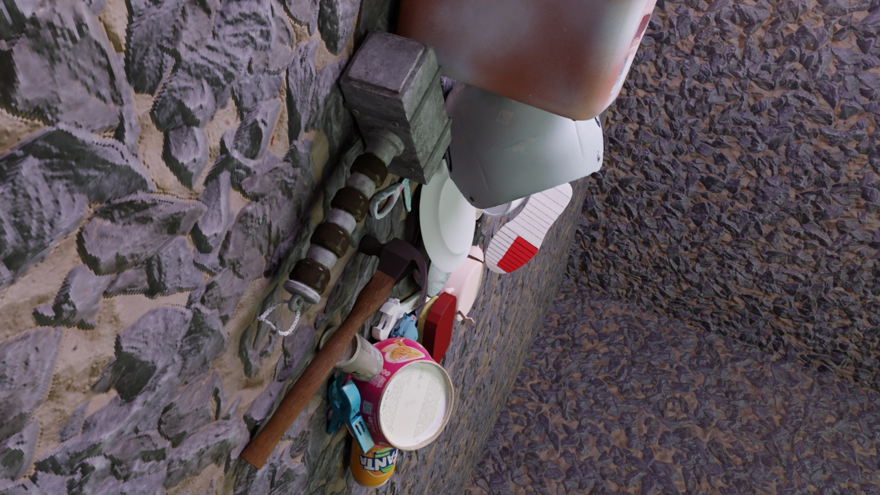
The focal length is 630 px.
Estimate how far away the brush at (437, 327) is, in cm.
115.5
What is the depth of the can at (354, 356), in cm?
86.7
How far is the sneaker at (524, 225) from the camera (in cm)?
133.4
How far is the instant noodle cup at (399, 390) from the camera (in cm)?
97.0
